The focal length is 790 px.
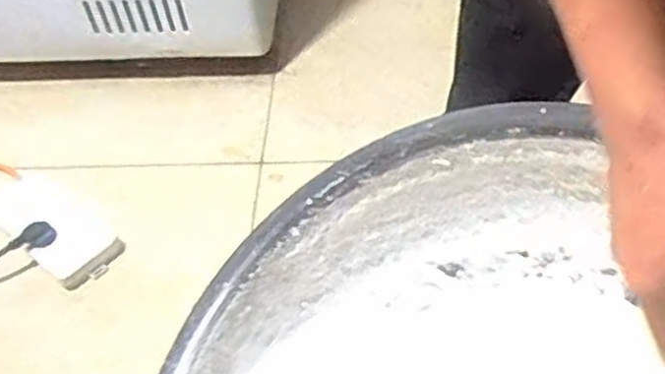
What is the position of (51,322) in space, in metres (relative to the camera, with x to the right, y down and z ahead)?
(-0.352, 0.171, 1.016)

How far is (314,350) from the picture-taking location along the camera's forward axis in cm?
84.6

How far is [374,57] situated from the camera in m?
1.308

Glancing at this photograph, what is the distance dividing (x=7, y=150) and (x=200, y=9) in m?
0.358

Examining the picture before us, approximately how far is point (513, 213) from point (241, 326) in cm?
30.2

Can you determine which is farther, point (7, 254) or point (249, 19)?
point (249, 19)

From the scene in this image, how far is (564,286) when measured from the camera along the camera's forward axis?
0.800 metres

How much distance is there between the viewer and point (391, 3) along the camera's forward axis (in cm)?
137.8

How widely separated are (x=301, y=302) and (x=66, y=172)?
0.502 metres

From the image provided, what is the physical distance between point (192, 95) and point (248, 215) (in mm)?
252

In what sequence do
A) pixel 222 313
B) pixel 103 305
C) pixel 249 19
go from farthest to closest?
pixel 249 19
pixel 103 305
pixel 222 313

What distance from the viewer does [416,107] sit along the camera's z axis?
1.238m

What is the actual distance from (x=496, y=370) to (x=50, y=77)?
850mm

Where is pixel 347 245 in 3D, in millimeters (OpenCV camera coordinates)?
(16, 62, 836)

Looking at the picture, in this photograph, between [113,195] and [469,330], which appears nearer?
[469,330]

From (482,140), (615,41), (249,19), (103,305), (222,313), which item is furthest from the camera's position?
(249,19)

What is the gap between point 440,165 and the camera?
0.766 m

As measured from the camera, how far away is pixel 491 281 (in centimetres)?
84.0

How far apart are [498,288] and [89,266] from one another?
1.787 ft

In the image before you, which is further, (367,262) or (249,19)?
(249,19)

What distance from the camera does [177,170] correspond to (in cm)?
117.9

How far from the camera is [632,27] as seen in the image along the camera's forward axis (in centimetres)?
38.1

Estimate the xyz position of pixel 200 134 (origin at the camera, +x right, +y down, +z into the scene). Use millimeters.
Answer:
(-199, -79, 1220)
